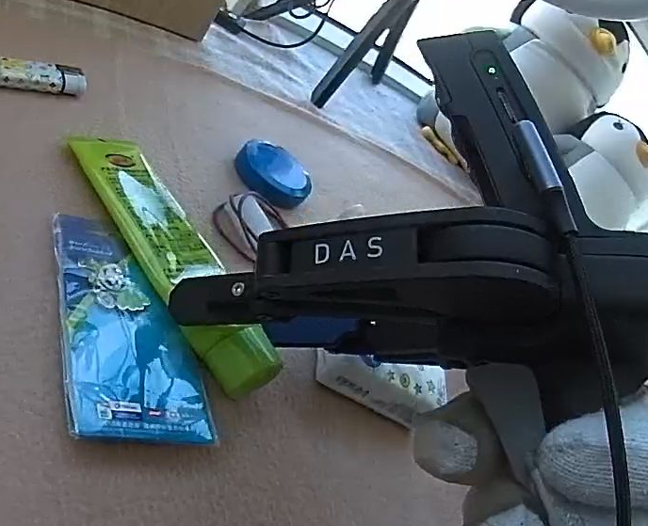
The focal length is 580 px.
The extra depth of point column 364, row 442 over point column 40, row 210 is 44mm.
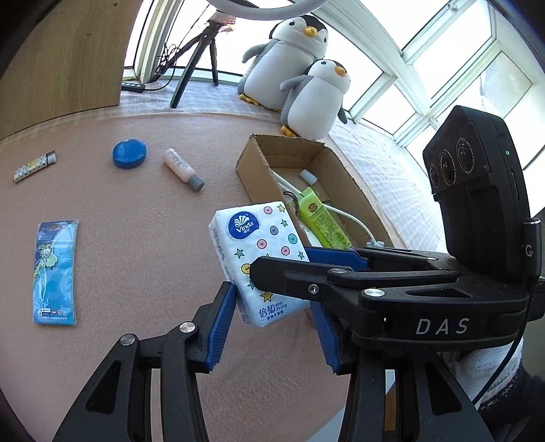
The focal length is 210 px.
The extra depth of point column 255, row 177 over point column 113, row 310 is 120mm.
